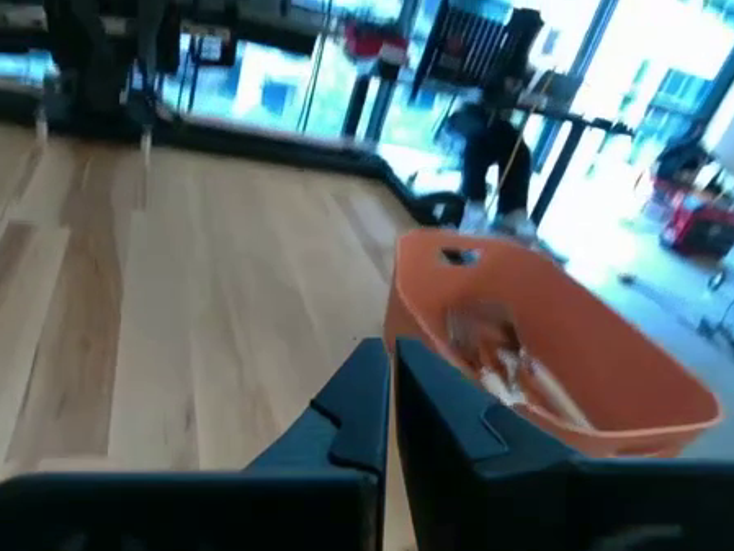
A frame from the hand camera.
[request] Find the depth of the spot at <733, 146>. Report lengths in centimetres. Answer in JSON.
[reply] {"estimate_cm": 437}
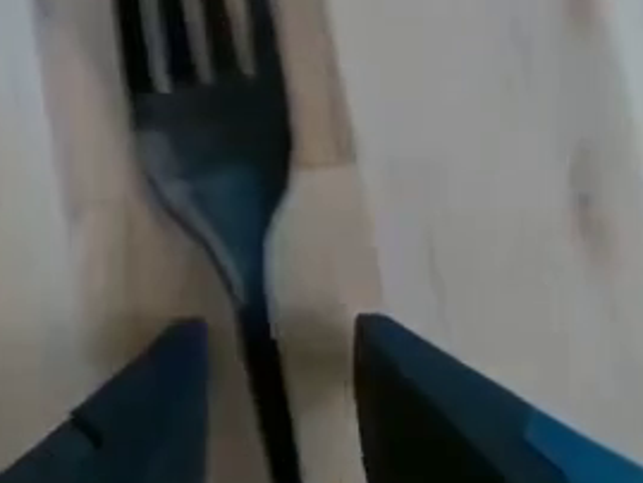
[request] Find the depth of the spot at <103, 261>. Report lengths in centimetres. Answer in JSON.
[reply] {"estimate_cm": 11}
